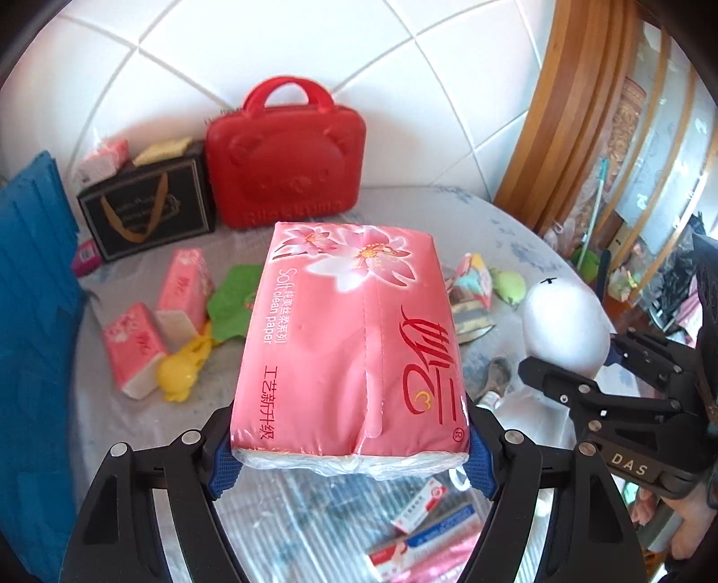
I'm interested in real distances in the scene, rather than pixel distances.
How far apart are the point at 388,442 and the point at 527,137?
0.964 metres

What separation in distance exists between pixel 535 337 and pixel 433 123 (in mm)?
721

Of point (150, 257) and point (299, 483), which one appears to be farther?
point (150, 257)

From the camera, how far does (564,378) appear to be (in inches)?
4.38

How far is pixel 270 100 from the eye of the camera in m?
0.418

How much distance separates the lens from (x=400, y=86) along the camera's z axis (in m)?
0.505

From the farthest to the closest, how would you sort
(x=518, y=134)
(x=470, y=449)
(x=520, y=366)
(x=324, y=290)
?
(x=518, y=134) → (x=520, y=366) → (x=324, y=290) → (x=470, y=449)

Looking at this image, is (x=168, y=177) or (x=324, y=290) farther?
(x=168, y=177)

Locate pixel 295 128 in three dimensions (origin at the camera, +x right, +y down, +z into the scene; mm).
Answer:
(-99, -300, 387)

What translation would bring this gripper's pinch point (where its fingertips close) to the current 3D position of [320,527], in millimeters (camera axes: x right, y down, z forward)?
(-36, 206, 96)

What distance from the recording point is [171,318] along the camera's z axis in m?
0.286

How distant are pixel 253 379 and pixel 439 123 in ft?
2.634

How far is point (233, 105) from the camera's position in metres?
0.418

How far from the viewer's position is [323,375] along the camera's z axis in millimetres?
80

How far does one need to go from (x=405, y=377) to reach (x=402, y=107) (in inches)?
28.02

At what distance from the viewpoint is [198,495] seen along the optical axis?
4.7 cm

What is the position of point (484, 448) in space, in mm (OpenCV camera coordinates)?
(38, 42, 66)

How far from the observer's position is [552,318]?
0.121m

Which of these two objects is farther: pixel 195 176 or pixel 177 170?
pixel 195 176

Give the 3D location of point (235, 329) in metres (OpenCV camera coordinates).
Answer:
(-0.142, 0.028, 0.310)

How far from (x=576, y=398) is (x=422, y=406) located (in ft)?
0.316

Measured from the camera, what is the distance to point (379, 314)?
0.092 m

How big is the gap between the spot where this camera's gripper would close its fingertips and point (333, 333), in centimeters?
5.0

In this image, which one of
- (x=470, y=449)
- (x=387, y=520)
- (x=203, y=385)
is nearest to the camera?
(x=470, y=449)

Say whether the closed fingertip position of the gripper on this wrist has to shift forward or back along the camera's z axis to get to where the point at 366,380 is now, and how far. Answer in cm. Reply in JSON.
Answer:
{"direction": "back", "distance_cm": 5.2}

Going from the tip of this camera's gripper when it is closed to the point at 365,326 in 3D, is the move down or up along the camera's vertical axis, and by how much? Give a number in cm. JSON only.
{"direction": "up", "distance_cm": 2.8}
